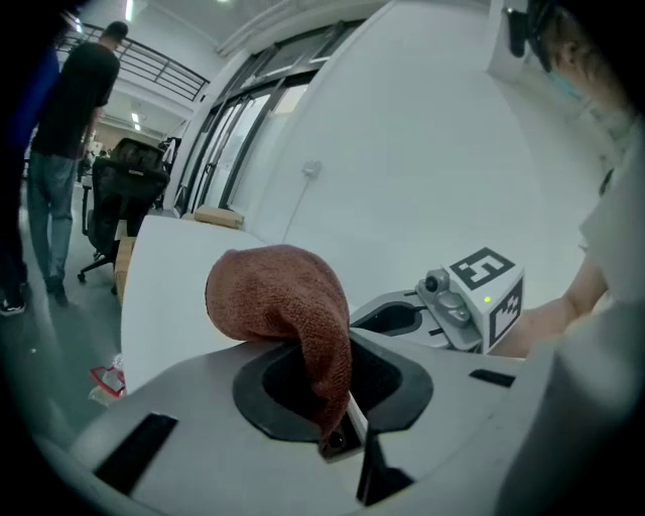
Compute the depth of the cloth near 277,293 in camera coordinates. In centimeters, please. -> 8.2 centimeters or so.
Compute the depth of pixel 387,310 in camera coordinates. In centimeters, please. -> 18.2 centimeters or so.
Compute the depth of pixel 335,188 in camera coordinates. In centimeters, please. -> 72.1 centimeters or so.
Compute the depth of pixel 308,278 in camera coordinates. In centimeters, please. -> 9.3 centimeters or so.
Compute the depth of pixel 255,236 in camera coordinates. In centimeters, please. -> 92.9 centimeters or so.
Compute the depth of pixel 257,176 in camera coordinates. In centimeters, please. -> 138.6 centimeters or so.
